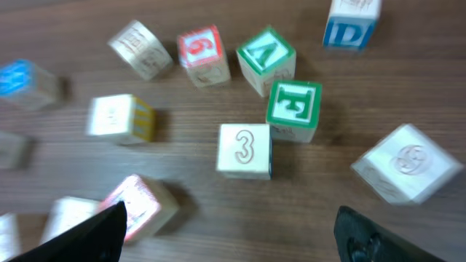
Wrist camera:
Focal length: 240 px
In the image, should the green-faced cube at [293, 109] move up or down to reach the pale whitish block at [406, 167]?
down
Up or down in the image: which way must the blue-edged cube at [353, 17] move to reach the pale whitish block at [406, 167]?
down
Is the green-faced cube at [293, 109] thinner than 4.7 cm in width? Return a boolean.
True
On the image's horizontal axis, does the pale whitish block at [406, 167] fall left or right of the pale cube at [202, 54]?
right
